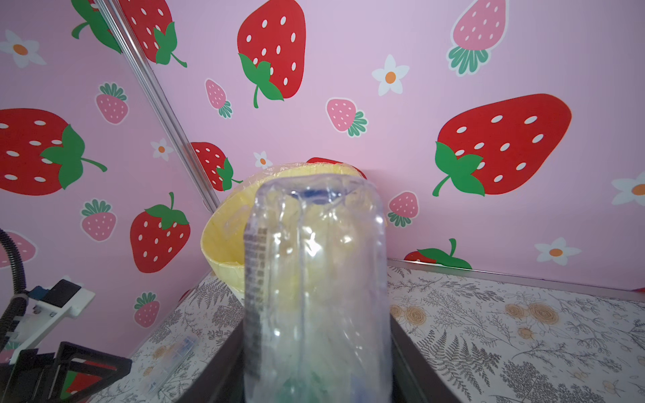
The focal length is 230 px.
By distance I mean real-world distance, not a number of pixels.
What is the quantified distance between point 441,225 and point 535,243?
16.6cm

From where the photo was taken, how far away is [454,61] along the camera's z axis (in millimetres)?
362

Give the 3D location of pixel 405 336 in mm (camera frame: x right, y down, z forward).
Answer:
(30, 45, 78)

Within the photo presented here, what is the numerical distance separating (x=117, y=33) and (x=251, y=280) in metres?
0.820

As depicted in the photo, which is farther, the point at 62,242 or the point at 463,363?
the point at 62,242

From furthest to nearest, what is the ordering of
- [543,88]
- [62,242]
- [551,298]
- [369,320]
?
1. [62,242]
2. [551,298]
3. [543,88]
4. [369,320]

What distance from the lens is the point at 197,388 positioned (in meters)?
0.058

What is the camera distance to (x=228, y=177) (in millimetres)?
746

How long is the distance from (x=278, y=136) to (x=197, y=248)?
492 millimetres

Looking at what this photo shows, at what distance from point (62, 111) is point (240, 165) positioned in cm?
39.4

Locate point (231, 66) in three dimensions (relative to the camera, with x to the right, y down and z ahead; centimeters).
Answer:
(-20.7, -28.9, 53.8)

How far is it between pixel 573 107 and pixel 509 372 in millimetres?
388

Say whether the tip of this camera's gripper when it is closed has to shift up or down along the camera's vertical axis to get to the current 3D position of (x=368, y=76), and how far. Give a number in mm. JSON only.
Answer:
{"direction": "up", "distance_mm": 263}

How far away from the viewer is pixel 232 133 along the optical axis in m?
0.643

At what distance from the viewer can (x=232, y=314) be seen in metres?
0.588

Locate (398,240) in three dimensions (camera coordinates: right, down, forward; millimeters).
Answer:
(206, 106, 581)

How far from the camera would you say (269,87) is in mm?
525

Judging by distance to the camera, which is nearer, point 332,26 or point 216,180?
point 332,26

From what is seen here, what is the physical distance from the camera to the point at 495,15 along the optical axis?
0.318 meters

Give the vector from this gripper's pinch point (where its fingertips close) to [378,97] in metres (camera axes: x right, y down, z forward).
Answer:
(0.118, -0.229, 0.344)

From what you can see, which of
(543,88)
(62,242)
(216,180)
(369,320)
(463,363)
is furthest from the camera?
(216,180)

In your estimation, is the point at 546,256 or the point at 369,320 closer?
the point at 369,320

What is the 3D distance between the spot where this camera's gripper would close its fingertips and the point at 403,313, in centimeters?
45.4

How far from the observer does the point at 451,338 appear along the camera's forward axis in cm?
41.2

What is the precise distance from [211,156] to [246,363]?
752mm

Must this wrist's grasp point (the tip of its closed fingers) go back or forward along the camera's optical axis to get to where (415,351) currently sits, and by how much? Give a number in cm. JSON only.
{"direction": "back", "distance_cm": 2.4}

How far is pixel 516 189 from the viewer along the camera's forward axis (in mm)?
414
